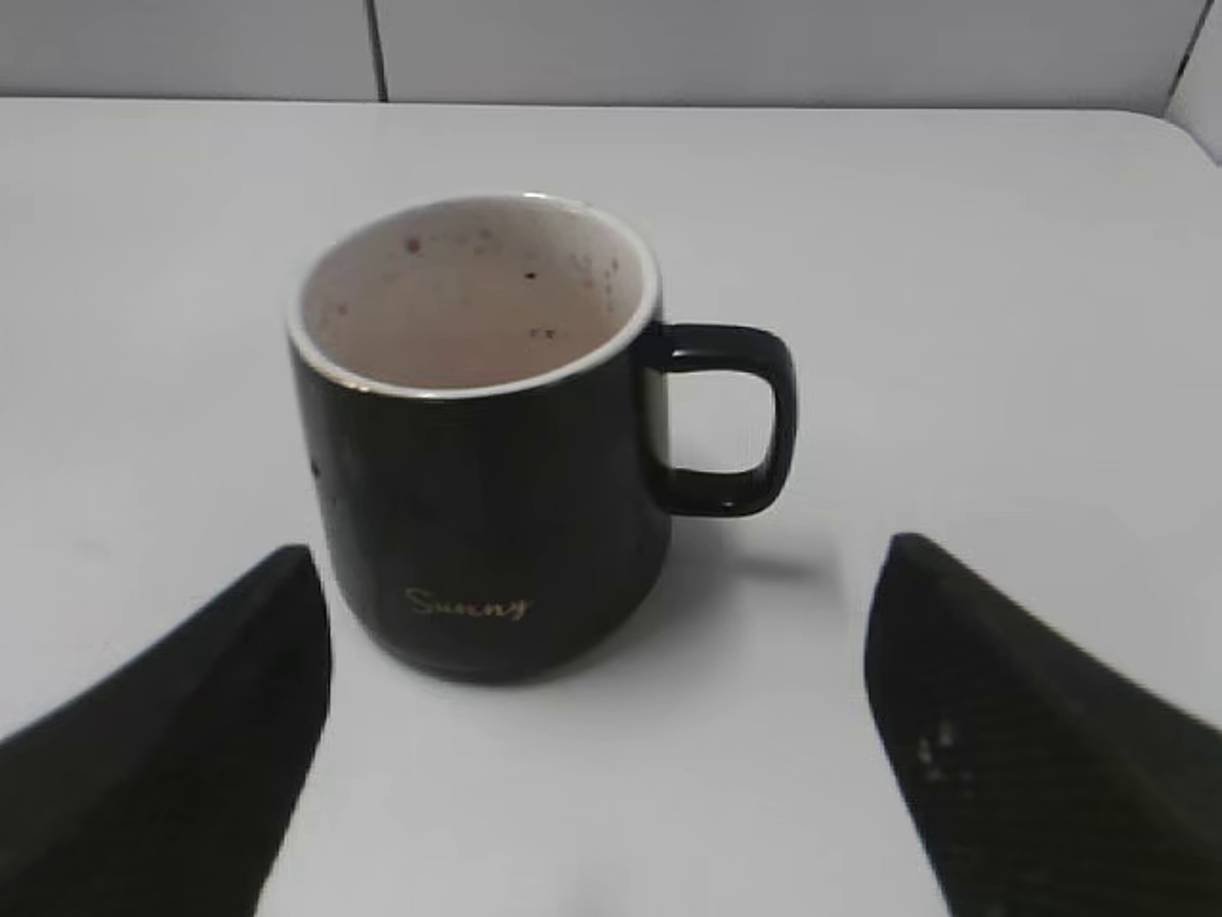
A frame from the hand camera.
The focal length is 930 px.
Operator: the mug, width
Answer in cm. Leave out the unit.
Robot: 9.8
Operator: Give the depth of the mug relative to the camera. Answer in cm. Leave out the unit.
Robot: 18.6
